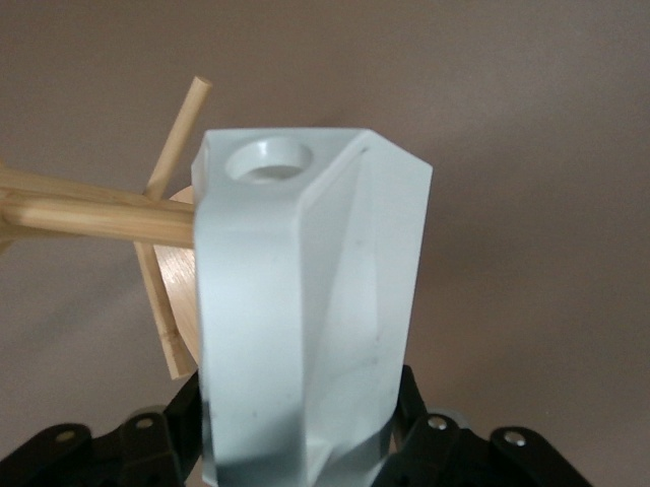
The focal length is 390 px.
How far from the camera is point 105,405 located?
0.381 m

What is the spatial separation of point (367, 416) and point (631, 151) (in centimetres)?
41.7

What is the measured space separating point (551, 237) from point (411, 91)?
0.200 metres

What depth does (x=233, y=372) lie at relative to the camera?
0.315ft

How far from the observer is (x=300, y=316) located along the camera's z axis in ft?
0.303

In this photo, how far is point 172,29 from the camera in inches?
14.40

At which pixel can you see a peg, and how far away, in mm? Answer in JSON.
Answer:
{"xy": [91, 218], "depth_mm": 107}

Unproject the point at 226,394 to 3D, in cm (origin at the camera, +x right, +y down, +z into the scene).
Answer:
(-2.5, 3.6, 9.8)

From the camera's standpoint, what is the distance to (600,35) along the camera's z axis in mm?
380

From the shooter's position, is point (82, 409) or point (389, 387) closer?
point (389, 387)

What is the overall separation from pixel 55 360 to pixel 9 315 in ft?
0.199

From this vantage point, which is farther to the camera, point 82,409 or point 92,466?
point 82,409

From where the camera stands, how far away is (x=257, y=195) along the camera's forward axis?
0.304ft

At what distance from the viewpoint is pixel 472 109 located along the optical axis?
379mm

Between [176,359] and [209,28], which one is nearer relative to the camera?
[176,359]

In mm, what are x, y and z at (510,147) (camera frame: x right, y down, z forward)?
(178, -98, 383)

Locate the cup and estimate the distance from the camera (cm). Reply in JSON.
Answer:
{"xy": [305, 304], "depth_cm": 9.3}

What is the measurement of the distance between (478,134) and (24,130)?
0.430 metres

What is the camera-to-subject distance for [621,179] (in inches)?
15.28
